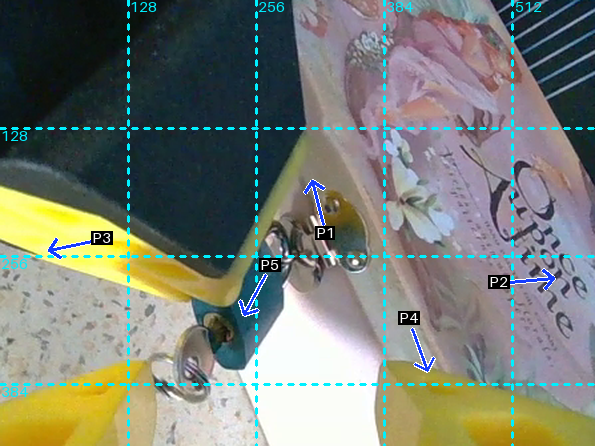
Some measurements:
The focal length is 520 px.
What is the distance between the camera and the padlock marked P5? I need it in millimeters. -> 118 millimetres
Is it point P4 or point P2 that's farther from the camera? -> point P2
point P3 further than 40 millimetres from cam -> yes
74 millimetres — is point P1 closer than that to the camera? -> no
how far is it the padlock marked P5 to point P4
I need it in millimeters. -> 45 millimetres
